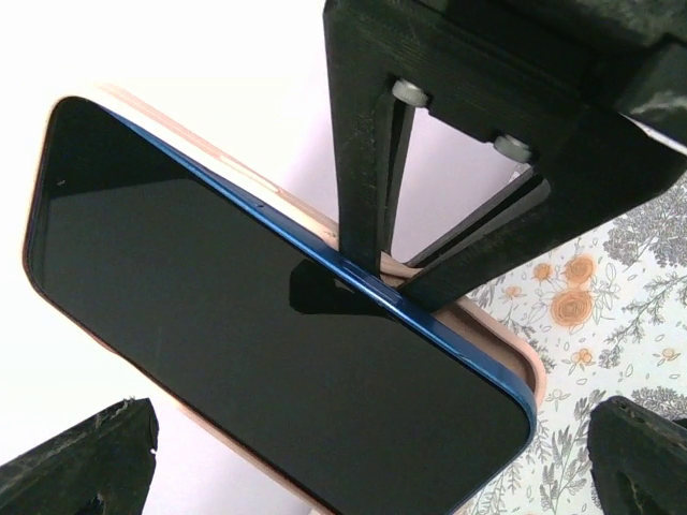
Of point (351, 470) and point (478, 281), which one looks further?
point (351, 470)

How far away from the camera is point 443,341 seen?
10.6 cm

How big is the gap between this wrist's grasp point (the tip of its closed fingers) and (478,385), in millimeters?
27

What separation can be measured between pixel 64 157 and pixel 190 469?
0.41 meters

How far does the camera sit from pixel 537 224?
0.09 meters

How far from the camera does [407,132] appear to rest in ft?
0.38

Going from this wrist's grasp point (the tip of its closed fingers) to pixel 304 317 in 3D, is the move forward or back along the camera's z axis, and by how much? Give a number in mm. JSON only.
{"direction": "forward", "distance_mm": 20}

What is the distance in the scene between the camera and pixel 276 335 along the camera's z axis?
12.0 cm

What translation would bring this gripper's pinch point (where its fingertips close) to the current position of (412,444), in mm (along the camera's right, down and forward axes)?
(12, 13, 22)

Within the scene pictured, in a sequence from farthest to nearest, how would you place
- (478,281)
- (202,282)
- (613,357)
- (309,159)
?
(309,159)
(613,357)
(202,282)
(478,281)

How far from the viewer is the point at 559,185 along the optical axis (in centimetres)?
7.8

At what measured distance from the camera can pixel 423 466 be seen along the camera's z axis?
0.389 ft

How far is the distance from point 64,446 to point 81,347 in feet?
1.15

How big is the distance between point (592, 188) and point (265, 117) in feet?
1.22

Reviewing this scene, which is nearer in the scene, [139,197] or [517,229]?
[517,229]

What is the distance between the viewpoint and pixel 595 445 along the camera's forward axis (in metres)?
0.09

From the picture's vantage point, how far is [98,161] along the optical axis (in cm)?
12.0

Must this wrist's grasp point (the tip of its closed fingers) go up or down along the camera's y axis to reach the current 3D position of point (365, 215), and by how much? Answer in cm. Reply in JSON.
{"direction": "up", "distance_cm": 4.4}

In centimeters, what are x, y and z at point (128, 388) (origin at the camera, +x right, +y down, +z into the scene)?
(-18.5, 11.3, 40.5)

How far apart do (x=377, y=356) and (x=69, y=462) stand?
65 millimetres

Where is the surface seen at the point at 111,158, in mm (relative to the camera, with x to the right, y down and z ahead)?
(-58, -25, 118)

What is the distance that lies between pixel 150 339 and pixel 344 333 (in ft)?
0.20

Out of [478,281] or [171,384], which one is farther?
[171,384]

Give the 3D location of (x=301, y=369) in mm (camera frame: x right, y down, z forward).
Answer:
(-11, 29, 121)

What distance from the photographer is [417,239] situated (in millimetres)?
539

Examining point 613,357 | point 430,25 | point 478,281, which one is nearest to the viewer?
point 430,25

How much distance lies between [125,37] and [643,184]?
14.72 inches
